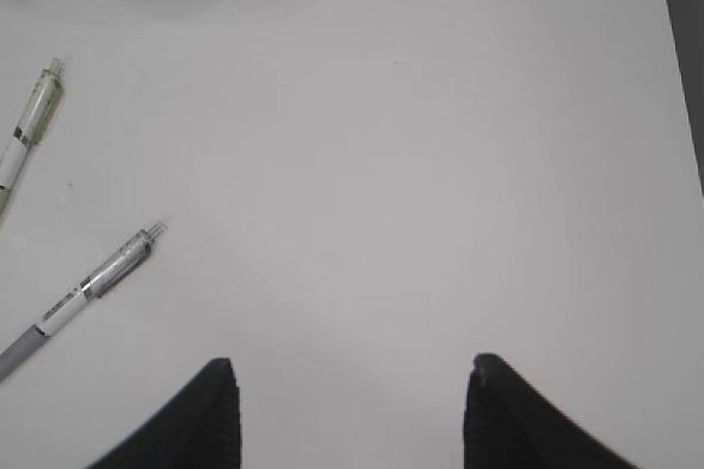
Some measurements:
Are the gripper fingertips closer than 20 inches to the pen at x=136, y=248? Yes or no?
yes

